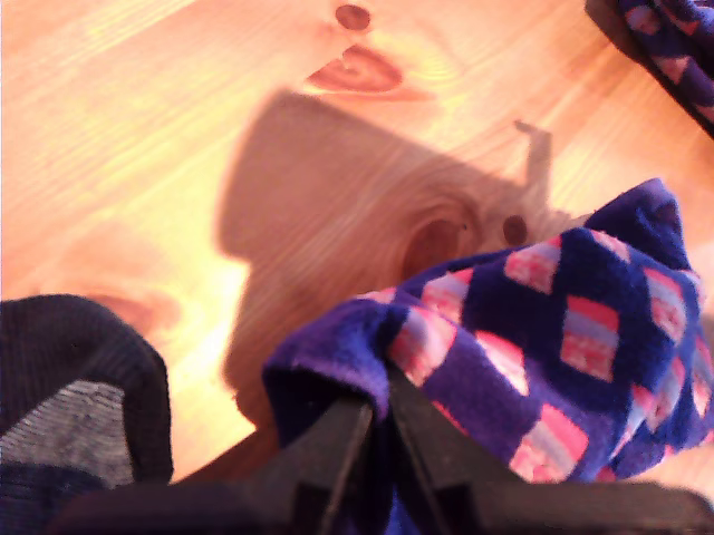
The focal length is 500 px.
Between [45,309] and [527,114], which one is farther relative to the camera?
[527,114]

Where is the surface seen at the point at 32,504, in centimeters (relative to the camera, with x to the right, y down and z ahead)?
(-6.9, 4.7, 10.3)

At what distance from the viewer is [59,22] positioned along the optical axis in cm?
16.7

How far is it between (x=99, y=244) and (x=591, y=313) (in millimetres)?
145

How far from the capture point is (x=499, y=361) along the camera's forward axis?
135mm

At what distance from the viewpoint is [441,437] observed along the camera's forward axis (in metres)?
0.092

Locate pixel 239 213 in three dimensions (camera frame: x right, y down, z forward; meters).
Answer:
(-0.044, -0.022, 0.169)

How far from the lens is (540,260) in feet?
0.486

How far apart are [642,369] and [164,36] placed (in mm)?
188

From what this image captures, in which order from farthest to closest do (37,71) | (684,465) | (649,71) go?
(649,71) > (684,465) > (37,71)

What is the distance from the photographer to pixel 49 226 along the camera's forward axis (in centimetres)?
14.9

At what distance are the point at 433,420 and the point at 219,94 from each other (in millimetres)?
139

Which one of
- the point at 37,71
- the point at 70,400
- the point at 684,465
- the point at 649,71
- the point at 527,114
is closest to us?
the point at 70,400

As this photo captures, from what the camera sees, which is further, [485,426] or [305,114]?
[305,114]

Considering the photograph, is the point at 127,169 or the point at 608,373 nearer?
the point at 608,373

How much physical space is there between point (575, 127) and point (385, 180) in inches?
4.08

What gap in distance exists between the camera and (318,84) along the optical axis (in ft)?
0.638

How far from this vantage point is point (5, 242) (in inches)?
5.65

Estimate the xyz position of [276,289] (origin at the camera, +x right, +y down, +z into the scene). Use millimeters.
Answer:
(-31, 4, 166)

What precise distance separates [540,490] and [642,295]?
0.110 m

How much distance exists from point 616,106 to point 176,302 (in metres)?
0.222

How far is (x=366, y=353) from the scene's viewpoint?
120mm

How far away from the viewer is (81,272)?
148 mm
